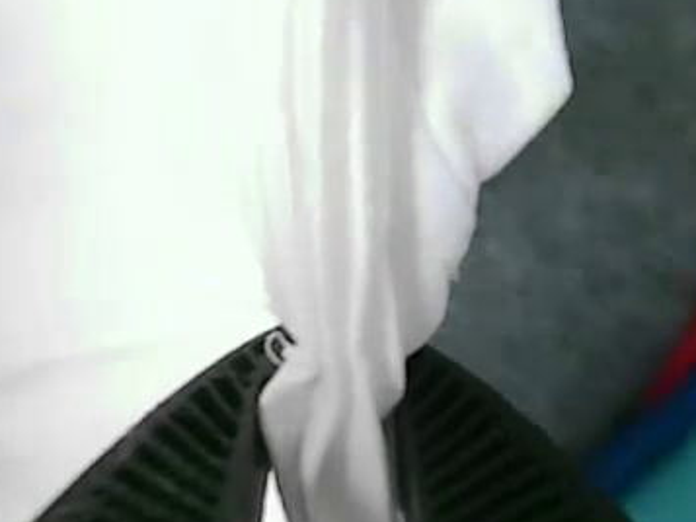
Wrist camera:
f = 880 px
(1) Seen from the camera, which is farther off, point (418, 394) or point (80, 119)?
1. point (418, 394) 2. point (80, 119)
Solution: 2.
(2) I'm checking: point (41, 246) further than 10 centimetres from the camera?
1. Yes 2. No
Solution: 1.
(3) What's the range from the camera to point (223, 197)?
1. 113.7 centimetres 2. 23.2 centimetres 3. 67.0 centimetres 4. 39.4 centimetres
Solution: 2.
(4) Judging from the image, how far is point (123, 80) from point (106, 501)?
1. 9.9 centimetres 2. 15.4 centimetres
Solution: 2.
